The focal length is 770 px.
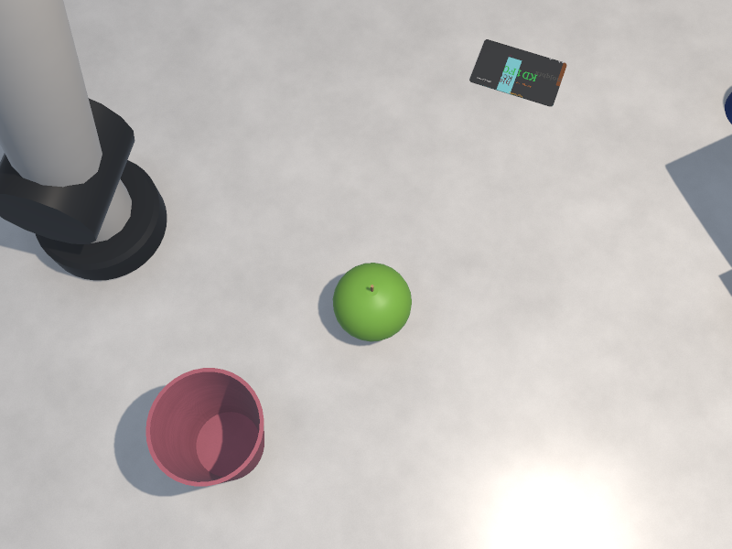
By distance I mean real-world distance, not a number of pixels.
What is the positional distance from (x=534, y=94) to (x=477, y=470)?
367mm

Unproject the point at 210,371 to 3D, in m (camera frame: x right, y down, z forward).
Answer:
(-0.113, 0.071, 0.561)

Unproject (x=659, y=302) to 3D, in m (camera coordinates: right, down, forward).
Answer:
(0.260, 0.025, 0.679)

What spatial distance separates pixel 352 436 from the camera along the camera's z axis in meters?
0.640

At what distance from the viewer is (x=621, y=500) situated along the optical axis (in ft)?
2.036

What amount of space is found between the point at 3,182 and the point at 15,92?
145mm

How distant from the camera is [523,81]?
0.758 metres

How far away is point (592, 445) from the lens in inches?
25.04

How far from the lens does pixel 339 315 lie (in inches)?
24.86

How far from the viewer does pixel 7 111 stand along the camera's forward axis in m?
0.454

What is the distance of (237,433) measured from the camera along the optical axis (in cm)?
63.8

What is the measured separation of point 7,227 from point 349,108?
340 mm

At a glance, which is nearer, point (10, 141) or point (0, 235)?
point (10, 141)

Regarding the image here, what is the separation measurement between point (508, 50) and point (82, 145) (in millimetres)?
437

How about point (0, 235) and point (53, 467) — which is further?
point (0, 235)

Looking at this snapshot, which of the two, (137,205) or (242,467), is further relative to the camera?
(137,205)

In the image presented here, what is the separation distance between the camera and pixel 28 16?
0.382m
